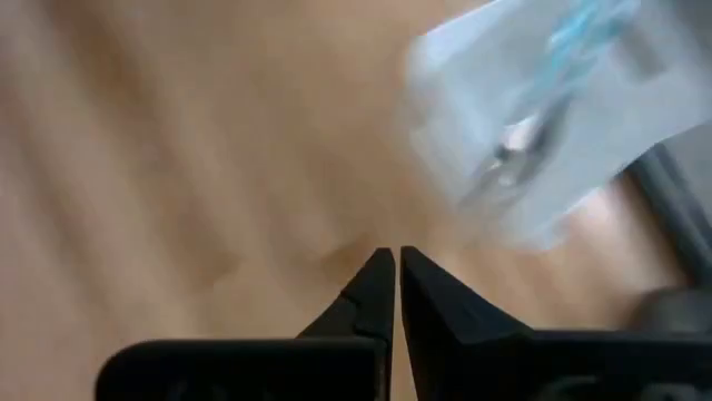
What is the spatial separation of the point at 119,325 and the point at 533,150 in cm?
30.0

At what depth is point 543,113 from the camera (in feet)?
0.859

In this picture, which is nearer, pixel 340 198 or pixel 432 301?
pixel 432 301

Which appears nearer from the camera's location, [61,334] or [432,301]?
[432,301]

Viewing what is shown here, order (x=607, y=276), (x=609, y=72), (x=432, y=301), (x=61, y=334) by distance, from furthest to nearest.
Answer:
(x=607, y=276) > (x=609, y=72) > (x=61, y=334) > (x=432, y=301)

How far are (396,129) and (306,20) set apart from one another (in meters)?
0.109

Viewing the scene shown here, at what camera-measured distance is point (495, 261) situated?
0.926 ft

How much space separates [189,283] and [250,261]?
0.039 meters

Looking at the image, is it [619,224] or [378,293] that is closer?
[378,293]

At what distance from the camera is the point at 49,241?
209 millimetres

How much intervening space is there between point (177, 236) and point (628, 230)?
362mm

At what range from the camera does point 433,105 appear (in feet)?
0.953

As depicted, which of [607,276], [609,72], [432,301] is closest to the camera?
[432,301]

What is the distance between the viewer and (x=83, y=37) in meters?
0.233

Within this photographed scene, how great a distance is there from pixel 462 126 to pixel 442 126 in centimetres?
1.7

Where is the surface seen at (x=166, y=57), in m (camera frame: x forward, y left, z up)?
(0.244, 0.133, 0.098)

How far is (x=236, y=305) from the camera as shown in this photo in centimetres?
22.9

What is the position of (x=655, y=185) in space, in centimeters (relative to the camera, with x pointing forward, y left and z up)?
(31.8, -26.1, 1.5)

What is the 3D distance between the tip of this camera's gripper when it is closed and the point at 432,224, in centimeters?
16.9

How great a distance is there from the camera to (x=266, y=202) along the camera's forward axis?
0.245 m

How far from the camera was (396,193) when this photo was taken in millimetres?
270

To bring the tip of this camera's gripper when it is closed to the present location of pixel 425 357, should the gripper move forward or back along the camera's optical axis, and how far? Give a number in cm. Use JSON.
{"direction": "back", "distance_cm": 3.3}

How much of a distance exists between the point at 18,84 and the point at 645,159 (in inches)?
18.57

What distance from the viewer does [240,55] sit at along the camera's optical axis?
0.258 meters

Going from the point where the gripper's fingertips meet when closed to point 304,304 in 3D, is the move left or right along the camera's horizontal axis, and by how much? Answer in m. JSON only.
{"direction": "left", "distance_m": 0.048}

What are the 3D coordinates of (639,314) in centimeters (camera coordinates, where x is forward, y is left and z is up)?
(30.5, -23.6, -9.6)

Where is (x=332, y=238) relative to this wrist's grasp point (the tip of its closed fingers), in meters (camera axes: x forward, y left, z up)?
(0.143, 0.031, -0.007)
